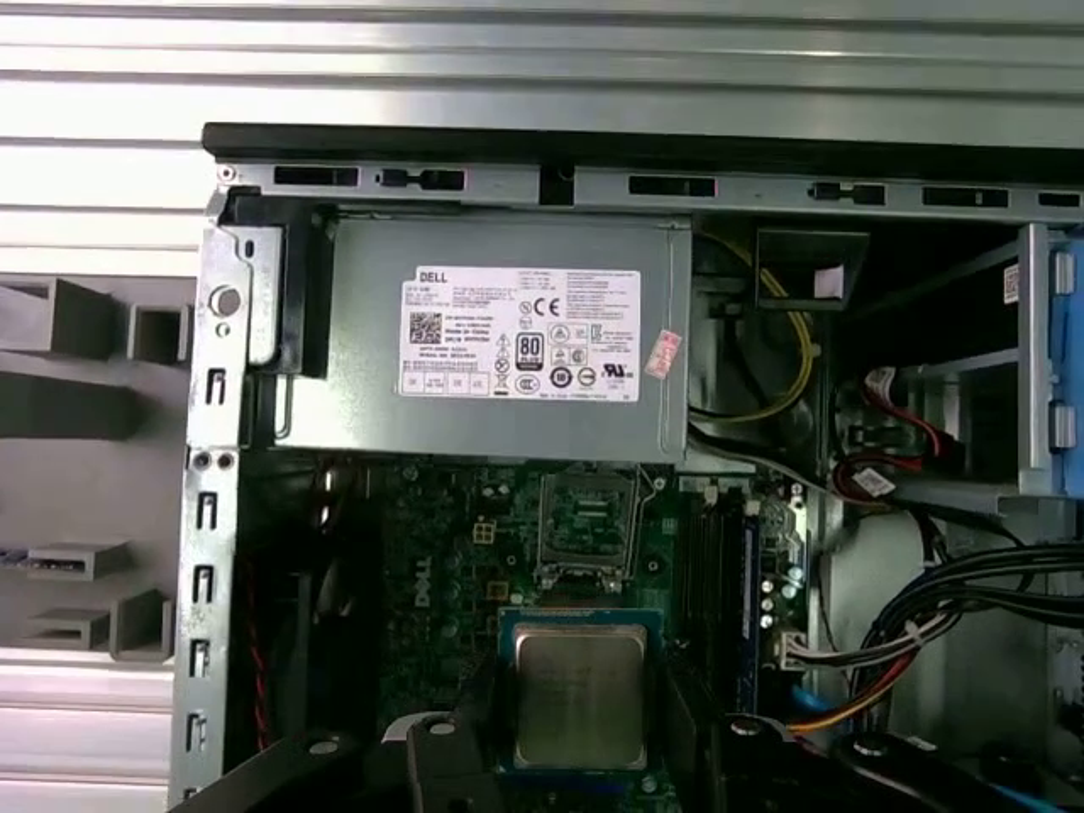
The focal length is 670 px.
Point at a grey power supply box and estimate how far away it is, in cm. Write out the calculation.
Position in the image: (498, 334)
Opposite edges: (330, 326), (682, 341)
Size in pixels = √((682 - 330)² + (341 - 326)²) = 352 px
Physical size ≈ 11.4 cm
Depth = focal length × physical size / size in pixels = 670 × 11.4 / 352 = 21.7 cm
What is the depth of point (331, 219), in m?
0.22
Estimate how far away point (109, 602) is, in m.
0.37
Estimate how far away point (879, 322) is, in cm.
31.8
